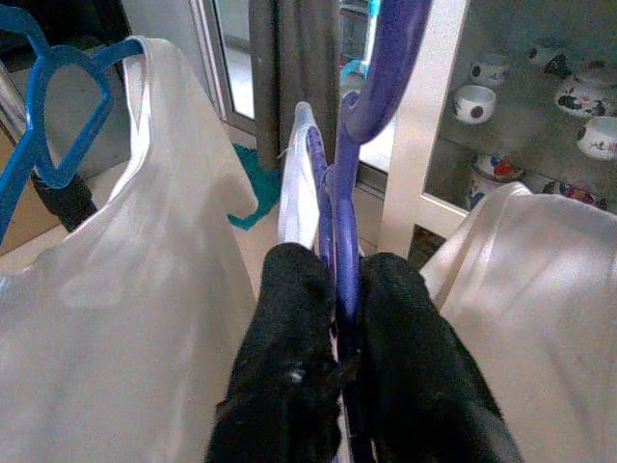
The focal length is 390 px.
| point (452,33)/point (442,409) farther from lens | Point (452,33). |
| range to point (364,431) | 6.5 centimeters. |
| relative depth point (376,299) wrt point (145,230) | -16.6 centimeters. |
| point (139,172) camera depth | 24.3 centimeters. |
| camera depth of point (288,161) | 18.4 centimeters. |
